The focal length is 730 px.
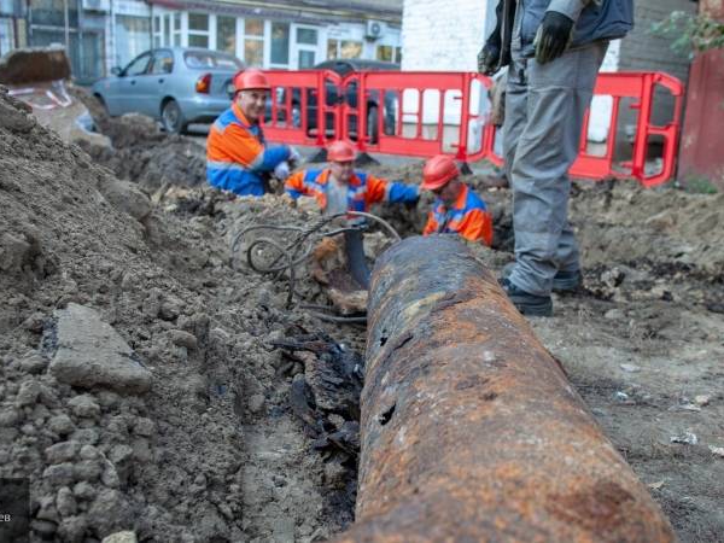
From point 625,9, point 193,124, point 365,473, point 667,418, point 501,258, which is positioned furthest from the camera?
point 193,124

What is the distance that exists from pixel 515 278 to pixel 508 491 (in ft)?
9.19

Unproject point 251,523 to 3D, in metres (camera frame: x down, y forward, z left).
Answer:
(0.68, 1.98, 0.30)

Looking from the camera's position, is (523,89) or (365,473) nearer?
(365,473)

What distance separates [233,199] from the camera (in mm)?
5812

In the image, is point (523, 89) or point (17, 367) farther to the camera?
point (523, 89)

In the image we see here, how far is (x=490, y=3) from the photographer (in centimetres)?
1147

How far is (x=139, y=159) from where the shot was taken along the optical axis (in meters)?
9.57

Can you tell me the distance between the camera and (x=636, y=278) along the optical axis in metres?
4.99

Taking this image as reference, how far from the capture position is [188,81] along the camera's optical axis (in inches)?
571

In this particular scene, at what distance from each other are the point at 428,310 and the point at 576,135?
2.05m

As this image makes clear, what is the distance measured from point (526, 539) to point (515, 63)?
11.0 feet

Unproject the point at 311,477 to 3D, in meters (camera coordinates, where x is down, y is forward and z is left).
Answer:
(0.63, 2.26, 0.15)

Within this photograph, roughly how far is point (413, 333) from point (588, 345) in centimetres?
191

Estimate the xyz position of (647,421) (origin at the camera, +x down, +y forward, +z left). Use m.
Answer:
(0.60, 2.91, -1.15)

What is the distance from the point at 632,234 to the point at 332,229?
2.79m

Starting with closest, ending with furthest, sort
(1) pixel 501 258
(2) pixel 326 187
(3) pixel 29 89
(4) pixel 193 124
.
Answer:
(1) pixel 501 258, (2) pixel 326 187, (3) pixel 29 89, (4) pixel 193 124

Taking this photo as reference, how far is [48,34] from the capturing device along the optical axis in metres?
23.5

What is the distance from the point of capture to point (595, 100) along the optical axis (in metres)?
9.65

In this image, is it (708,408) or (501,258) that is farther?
(501,258)

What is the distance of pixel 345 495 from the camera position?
2197mm

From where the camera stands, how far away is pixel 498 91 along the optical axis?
4877 millimetres

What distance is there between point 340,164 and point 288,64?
2195 cm
